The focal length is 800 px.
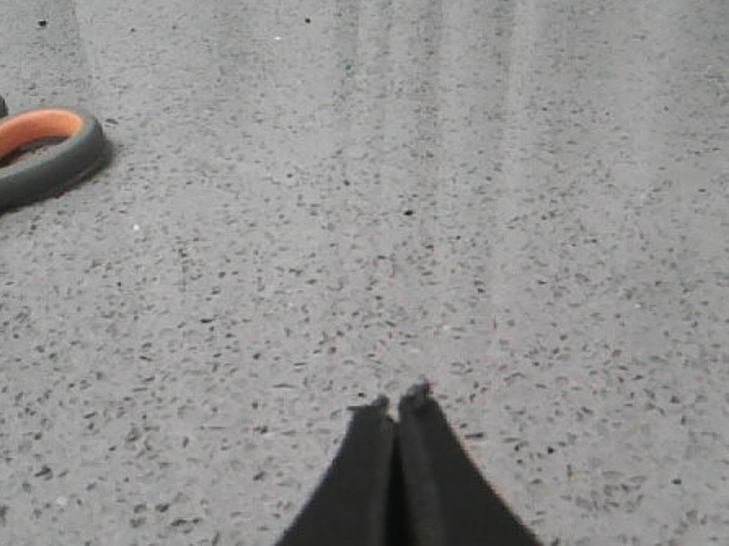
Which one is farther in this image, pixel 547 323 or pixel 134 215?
pixel 134 215

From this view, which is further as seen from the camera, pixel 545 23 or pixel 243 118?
pixel 545 23

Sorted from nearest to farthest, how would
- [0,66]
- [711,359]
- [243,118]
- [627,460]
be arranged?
[627,460]
[711,359]
[243,118]
[0,66]

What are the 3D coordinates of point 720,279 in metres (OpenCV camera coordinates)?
(0.097, 0.002, 0.214)

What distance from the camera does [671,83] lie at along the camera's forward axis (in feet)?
1.024

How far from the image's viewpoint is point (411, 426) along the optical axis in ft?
0.342

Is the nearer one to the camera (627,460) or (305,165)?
(627,460)

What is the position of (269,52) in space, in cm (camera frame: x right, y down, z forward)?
(-4.1, -9.7, 35.0)

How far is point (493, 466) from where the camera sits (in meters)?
0.169

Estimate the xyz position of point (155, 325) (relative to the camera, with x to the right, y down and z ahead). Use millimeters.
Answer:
(-53, 13, 209)

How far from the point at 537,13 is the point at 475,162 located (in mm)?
147

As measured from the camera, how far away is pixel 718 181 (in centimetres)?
25.4

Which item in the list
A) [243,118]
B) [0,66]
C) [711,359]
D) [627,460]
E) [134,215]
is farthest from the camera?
[0,66]

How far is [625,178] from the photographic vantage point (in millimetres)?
256

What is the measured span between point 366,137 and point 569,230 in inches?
3.38

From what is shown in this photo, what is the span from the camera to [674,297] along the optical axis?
0.209 m

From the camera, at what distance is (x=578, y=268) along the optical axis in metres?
0.220

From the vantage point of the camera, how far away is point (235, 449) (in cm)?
17.6

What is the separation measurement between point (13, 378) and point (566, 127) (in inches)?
7.74

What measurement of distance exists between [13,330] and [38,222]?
0.051 metres

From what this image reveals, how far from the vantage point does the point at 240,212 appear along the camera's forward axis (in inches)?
9.80

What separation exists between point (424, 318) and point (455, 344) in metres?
0.012

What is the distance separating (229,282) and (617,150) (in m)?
0.141
